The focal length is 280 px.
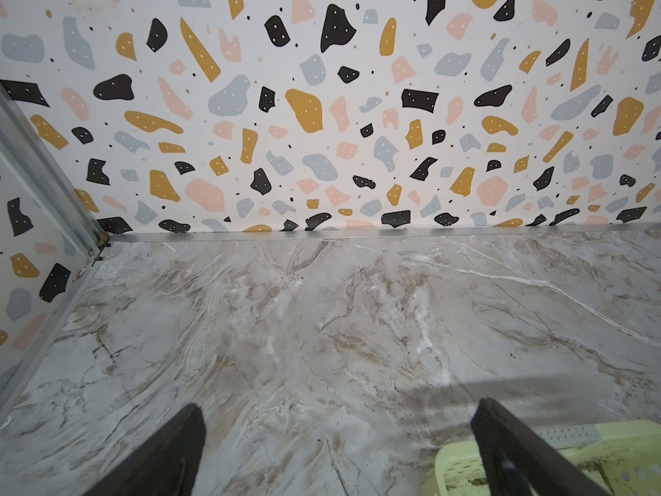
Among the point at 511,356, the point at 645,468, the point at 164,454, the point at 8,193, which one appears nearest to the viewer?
the point at 164,454

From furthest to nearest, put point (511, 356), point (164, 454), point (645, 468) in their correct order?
point (511, 356) > point (645, 468) > point (164, 454)

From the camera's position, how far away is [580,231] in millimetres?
525

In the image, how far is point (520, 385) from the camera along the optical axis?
1.053 ft

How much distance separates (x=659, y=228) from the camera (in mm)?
534

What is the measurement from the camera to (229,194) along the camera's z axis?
1.533ft

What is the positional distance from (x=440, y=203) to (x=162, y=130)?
1.501 feet

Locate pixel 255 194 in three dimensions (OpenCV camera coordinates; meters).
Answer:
(-0.125, -0.083, 0.471)

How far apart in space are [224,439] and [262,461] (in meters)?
0.04

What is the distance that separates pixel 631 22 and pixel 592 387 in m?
0.43

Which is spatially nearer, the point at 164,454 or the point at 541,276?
the point at 164,454

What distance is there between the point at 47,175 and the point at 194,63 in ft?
0.84

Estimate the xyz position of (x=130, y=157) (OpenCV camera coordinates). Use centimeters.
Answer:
(-28.8, -12.1, 41.4)

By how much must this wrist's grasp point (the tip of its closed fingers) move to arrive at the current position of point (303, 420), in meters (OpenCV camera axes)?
(-0.030, 0.118, 0.200)

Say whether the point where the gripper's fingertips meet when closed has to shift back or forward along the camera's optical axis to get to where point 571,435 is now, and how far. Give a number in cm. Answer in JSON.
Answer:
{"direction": "forward", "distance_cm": 12.1}

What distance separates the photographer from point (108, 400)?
0.991ft

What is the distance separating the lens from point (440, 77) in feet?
1.24

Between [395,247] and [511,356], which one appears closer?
[511,356]

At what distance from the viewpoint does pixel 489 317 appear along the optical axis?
0.39 m

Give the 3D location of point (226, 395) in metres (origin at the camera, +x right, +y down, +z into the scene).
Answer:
(-0.116, 0.154, 0.308)

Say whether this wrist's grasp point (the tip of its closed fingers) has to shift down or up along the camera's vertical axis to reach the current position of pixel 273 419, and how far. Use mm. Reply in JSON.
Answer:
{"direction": "down", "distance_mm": 117}

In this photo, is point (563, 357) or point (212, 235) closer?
point (563, 357)

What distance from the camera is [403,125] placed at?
0.42m

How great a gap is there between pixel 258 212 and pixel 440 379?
0.37 m

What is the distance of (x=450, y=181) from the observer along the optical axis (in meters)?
0.49

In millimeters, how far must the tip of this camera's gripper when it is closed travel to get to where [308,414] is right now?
235
